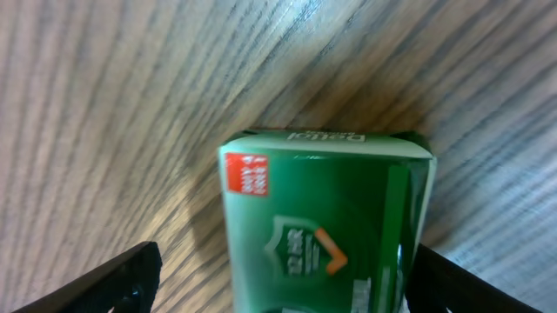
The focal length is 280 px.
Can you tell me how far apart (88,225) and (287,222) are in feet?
0.389

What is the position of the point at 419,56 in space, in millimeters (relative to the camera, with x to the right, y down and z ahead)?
(42, -29, 82)

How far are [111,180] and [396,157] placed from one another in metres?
0.119

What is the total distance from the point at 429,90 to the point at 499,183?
37 mm

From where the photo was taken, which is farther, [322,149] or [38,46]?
[38,46]

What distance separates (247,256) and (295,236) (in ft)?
0.051

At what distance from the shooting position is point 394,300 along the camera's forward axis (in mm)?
74

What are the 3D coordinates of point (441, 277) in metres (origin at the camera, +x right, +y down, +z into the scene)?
(0.042, 0.031, 0.071)

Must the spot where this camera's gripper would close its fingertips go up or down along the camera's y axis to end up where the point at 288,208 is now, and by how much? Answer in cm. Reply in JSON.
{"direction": "up", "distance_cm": 2.2}

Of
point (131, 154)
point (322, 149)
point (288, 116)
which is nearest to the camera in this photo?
point (322, 149)

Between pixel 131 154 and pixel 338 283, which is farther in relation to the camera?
pixel 131 154

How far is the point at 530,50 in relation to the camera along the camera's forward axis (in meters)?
0.075

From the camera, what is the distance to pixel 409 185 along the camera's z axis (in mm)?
63

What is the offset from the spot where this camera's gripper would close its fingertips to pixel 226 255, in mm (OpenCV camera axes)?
(-21, 9, 28)

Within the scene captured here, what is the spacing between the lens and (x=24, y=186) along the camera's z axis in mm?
141

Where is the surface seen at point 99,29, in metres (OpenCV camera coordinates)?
(-0.065, -0.047, 0.104)

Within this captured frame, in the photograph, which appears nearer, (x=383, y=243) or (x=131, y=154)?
(x=383, y=243)

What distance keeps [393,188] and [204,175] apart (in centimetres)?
7.4

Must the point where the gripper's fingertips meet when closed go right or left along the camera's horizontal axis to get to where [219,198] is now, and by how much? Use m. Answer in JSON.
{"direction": "left", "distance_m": 0.022}

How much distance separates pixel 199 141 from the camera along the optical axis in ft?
0.356

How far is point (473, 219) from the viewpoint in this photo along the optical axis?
9.3 centimetres

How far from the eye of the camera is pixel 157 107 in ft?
0.355

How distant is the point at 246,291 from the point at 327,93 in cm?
6.6

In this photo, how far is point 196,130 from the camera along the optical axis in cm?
10.7

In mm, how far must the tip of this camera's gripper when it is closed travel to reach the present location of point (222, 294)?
54

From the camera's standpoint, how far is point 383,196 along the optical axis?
0.065m

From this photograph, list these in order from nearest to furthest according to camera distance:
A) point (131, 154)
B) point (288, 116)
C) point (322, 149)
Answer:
point (322, 149) → point (288, 116) → point (131, 154)
